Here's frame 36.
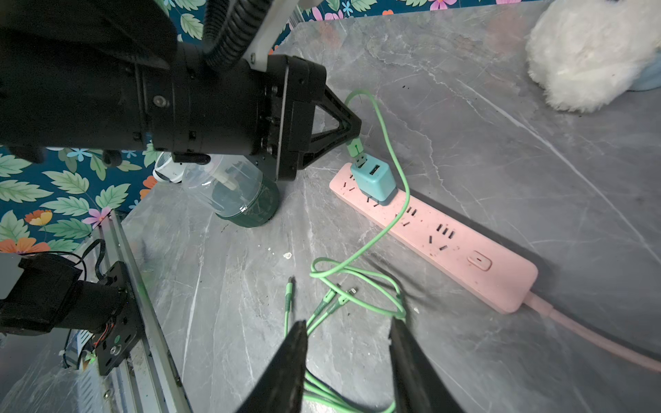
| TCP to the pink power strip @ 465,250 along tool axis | 10.6 cm. |
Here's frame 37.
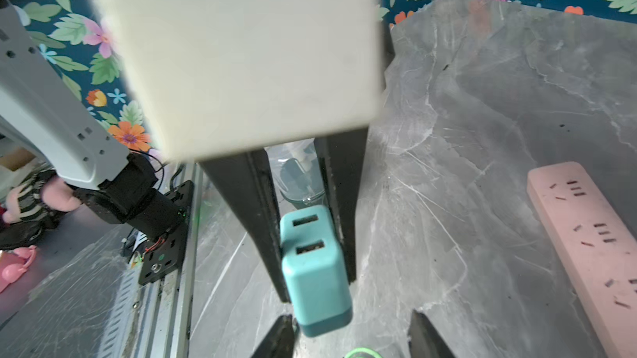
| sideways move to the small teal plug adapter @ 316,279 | Left: 1.1 cm. |
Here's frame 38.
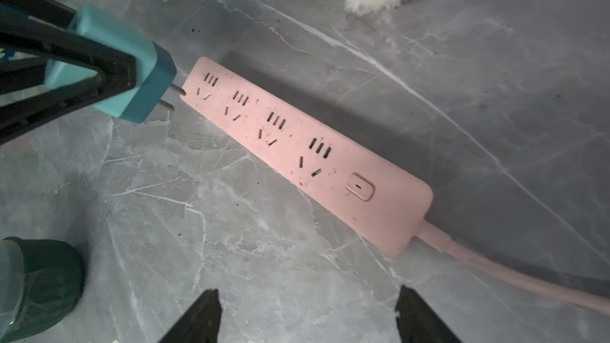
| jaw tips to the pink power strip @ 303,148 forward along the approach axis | 9.9 cm. |
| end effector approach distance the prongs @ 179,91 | 18.4 cm. |
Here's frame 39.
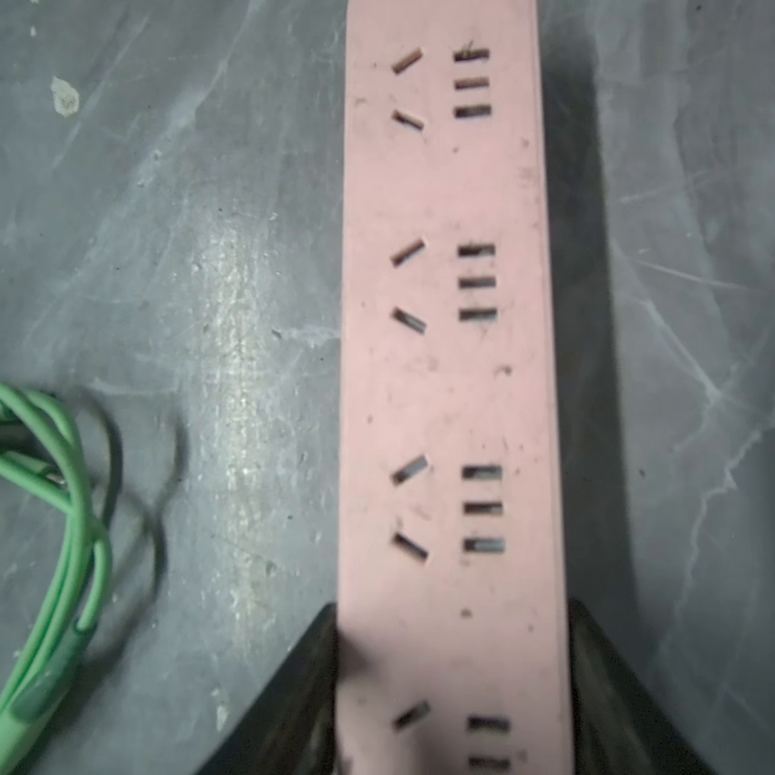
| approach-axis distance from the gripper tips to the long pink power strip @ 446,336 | 1.8 cm. |
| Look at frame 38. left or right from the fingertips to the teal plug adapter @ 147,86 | Left. |
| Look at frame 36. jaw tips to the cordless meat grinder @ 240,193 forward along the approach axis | 21.2 cm. |
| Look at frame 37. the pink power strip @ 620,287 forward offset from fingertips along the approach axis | 7.1 cm. |
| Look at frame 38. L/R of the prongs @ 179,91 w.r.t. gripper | Left. |
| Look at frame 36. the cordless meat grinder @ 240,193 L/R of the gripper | Left. |
